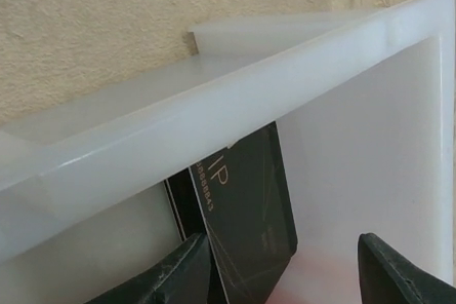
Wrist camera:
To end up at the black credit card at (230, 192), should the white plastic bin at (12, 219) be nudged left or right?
right
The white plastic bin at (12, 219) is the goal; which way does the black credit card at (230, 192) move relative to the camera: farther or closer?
closer
